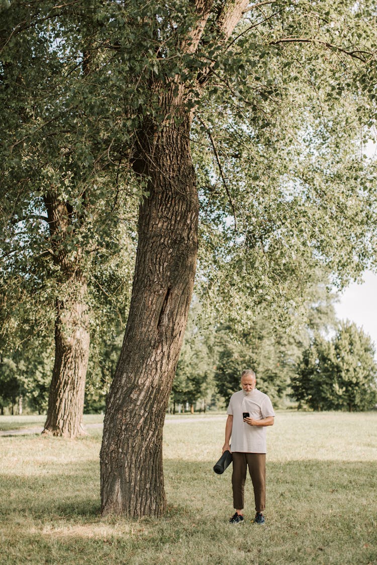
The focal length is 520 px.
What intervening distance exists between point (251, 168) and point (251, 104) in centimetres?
289

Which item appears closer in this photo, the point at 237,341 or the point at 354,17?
the point at 354,17

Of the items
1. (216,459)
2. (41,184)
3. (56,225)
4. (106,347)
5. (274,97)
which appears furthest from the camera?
(106,347)

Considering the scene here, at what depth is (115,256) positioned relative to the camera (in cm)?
1404

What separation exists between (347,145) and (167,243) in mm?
8187

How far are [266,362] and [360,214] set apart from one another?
91.7ft

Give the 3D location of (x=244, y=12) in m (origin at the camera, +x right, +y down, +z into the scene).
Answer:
(0.90, -4.38, 8.37)

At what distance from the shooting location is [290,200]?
12.2 metres

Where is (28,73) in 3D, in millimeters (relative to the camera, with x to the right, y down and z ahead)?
(-2861, -3757, 9234)

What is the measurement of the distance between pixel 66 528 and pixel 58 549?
708 millimetres

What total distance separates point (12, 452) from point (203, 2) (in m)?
11.2

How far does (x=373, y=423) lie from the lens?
2516cm

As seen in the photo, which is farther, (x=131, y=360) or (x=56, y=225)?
(x=56, y=225)

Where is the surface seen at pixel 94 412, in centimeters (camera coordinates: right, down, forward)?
(-868, 1200, 4747)

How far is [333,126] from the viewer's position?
12.6 metres

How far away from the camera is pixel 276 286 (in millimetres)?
11570

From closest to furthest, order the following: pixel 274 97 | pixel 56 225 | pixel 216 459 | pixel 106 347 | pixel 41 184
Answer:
1. pixel 41 184
2. pixel 274 97
3. pixel 216 459
4. pixel 56 225
5. pixel 106 347

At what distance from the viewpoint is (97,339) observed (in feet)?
60.0

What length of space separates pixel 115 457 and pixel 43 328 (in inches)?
385

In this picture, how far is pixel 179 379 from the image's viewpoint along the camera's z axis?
40.6m

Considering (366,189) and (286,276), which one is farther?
(286,276)

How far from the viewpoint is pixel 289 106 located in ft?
37.2

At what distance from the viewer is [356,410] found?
40.0 meters
